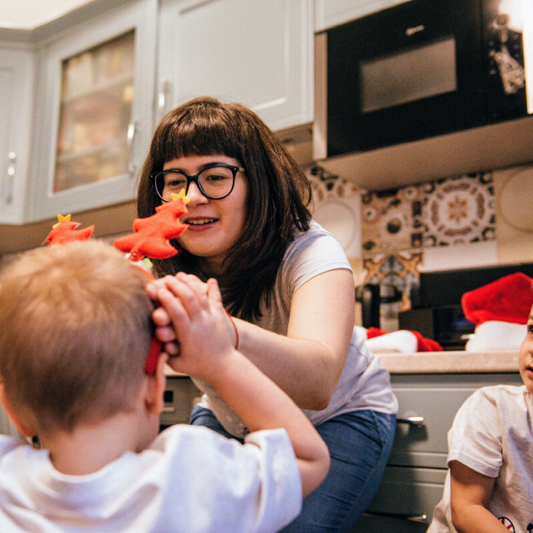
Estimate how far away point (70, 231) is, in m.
0.755
